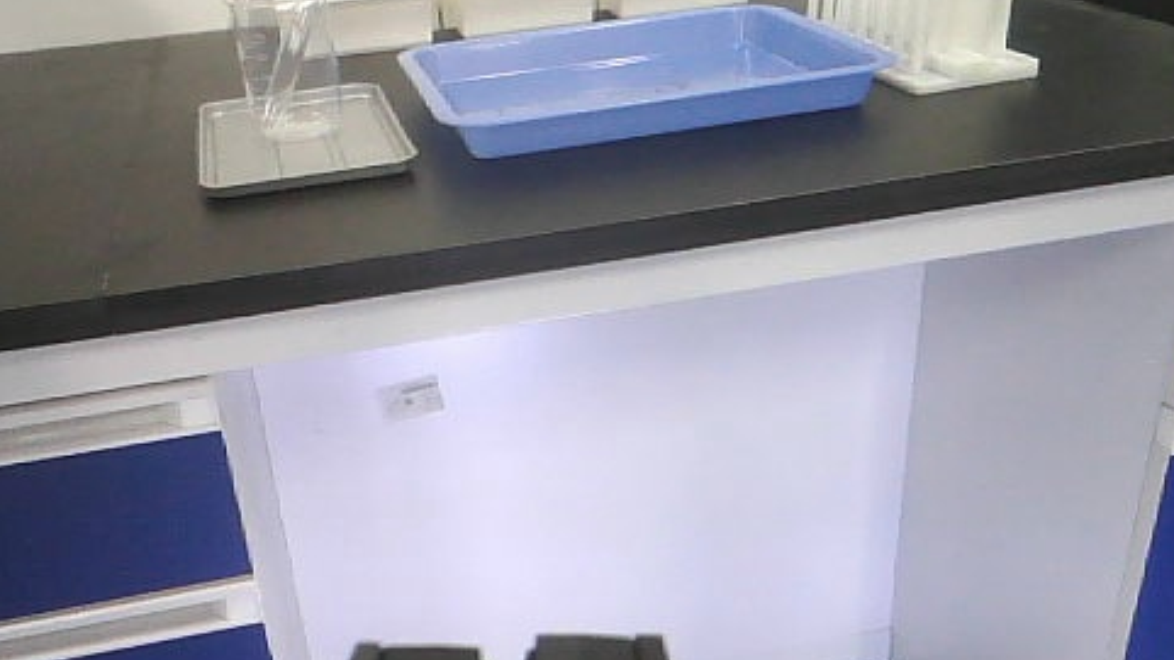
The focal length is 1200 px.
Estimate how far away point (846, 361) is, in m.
1.195
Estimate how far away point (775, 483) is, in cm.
124.1
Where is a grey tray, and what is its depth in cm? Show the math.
Location: (242, 161)
Opposite edges: (201, 152), (401, 125)
Size in pixels = √((401 - 201)² + (152 - 125)²) = 202 px
Actual size ≈ 14.4 cm
Depth = focal length × actual size / size in pixels = 1200 × 14.4 / 202 = 85.5 cm
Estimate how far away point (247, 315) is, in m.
0.663
